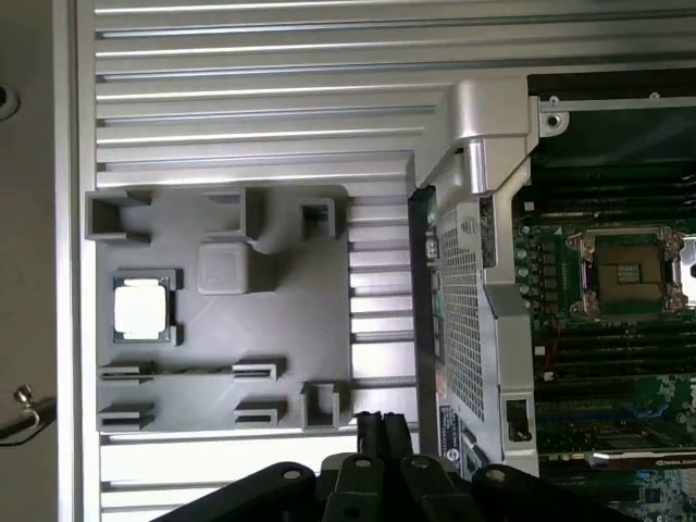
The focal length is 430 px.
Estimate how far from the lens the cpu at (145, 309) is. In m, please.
The camera is 0.352 metres from the cpu at (145, 309).

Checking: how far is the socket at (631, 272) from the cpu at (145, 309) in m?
0.405 metres

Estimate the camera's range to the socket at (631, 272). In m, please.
About 0.354 metres from the camera.

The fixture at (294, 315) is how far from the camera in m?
0.367 metres, roughly.

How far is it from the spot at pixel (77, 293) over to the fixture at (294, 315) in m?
roughly 0.195 metres

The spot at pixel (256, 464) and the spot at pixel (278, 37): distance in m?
The distance is about 0.381 metres.

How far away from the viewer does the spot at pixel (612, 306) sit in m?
I'd estimate 0.353 metres.

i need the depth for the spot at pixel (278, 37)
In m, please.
Approximately 0.386 metres.

